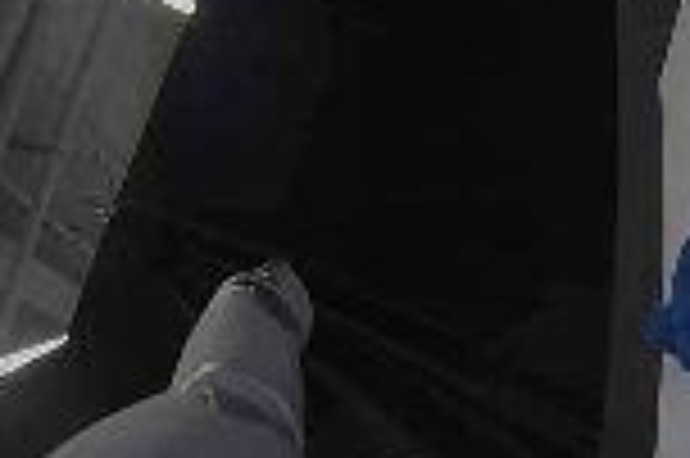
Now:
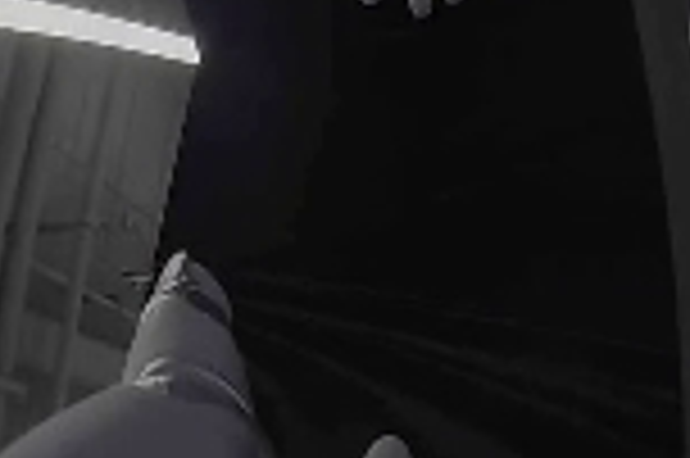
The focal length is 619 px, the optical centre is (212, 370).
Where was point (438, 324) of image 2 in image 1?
[384, 318]
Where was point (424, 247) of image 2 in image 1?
[383, 242]
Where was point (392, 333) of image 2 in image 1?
[339, 317]
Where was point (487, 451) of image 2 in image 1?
[414, 451]
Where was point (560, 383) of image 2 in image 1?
[494, 402]
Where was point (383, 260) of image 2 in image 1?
[341, 246]
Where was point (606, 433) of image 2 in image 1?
out of view
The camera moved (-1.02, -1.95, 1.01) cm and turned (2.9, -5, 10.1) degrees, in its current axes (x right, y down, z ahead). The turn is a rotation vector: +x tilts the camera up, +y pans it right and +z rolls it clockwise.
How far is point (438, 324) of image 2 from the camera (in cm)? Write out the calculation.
In image 1: (384, 318)
Lens distortion: too large to triangulate
Estimated depth ≈ 124.7 cm
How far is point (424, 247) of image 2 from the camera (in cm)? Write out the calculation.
In image 1: (383, 242)
Lens distortion: too large to triangulate
Estimated depth ≈ 134.2 cm
